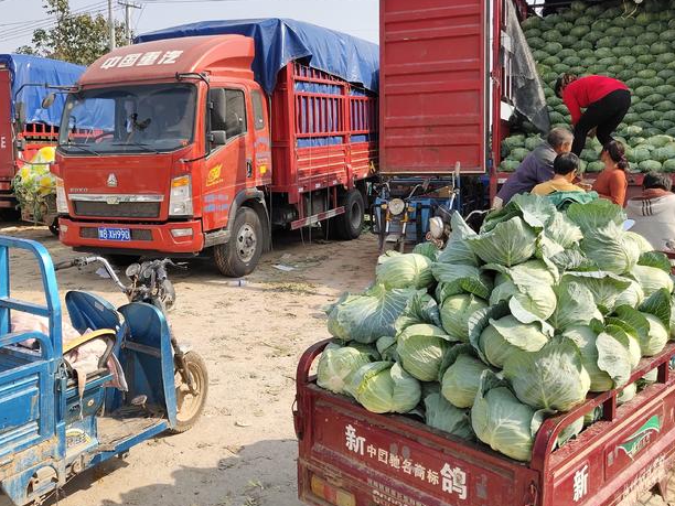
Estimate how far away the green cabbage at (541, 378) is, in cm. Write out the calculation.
Edges: (510, 387), (581, 357)
Real size ≈ 24.1 cm
Apparent size = √((581 - 510)² + (387 - 357)²) = 77 px
Focal length ≈ 680 px
Depth = focal length · real size / apparent size = 680 · 24.1 / 77 = 212.8 cm
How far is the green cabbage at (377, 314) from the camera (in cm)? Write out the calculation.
Edges: (326, 320), (417, 291)
Real size ≈ 38.5 cm
Apparent size = √((417 - 326)² + (320 - 291)²) = 96 px
Depth = focal length · real size / apparent size = 680 · 38.5 / 96 = 272.7 cm
